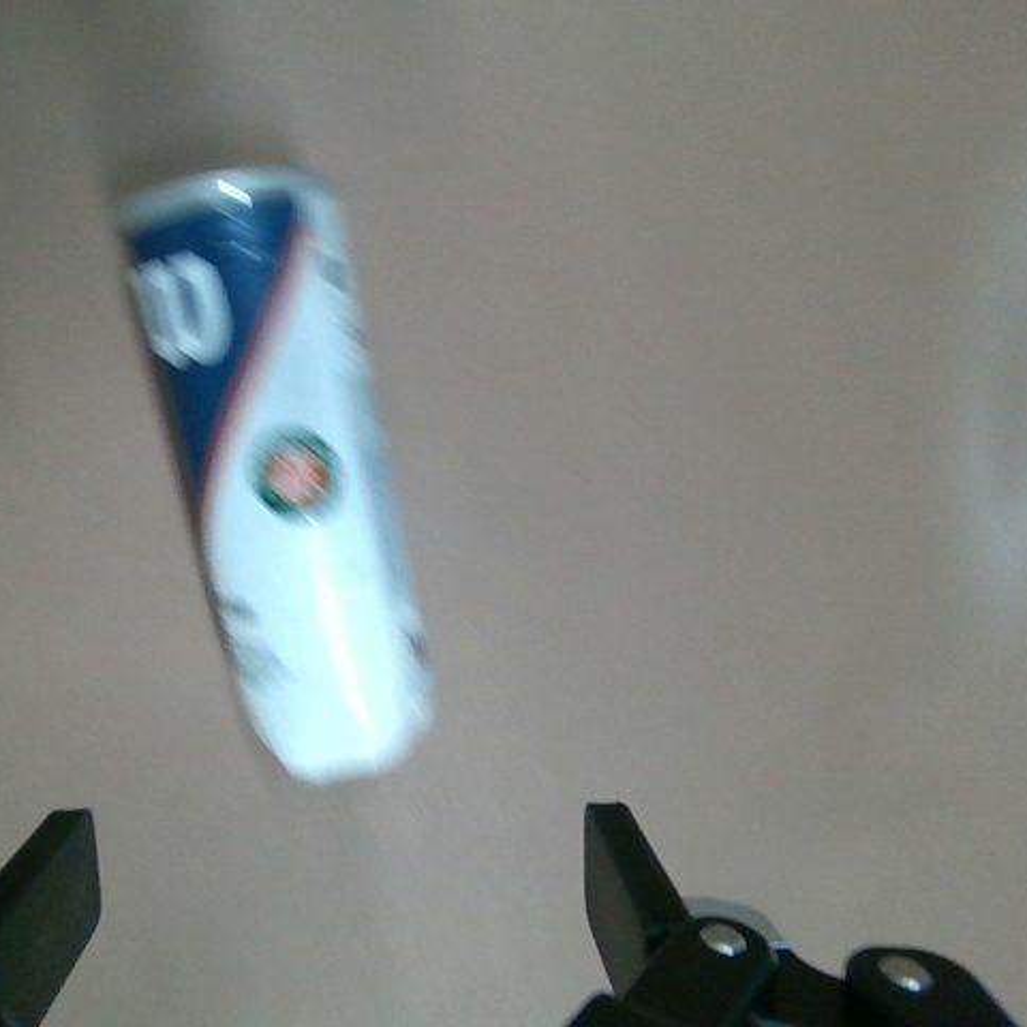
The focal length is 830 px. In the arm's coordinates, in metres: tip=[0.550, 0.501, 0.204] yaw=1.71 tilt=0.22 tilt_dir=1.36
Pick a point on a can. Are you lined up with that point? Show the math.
Can: pixel (281, 557)
Where the gripper would land: (282, 610)
Offset right in the image ≈ 0.000 m
Offset up in the image ≈ 0.020 m
Image right, in the arm's axes = (cos(yaw), sin(yaw)) = (cos(1.71), sin(1.71)) = (-0.139, 0.990)
Image up, in the arm's axes = (-sin(yaw), cos(yaw)) = (-0.990, -0.139)
Move = offset right · image right + offset up · image up = 0.000 · (-0.139, 0.990) + 0.020 · (-0.990, -0.139) = (-0.020, -0.003) m
Target = tip + move = (0.550, 0.501) + (-0.020, -0.003) = (0.530, 0.498) m
Length of the move = √((-0.020)² + (-0.003)²) = 0.02022 m
Lined up (within 0.02 m)? 0.02022 ≥ 0.02, so no
